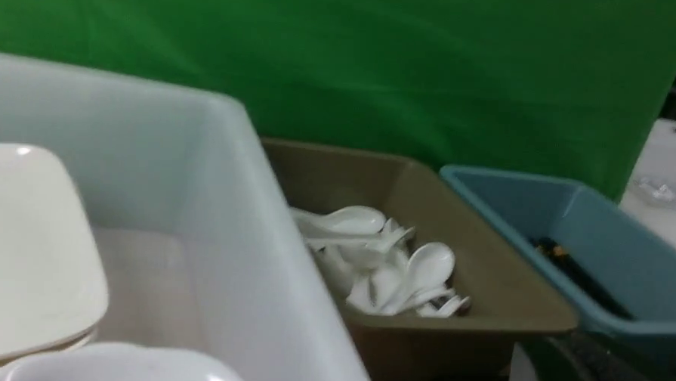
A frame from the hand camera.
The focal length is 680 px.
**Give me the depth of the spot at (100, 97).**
57.6 cm

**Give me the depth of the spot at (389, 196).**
77.3 cm

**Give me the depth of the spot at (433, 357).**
53.7 cm

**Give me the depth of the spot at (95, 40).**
62.9 cm

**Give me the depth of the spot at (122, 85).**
57.9 cm

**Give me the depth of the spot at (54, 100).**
56.5 cm

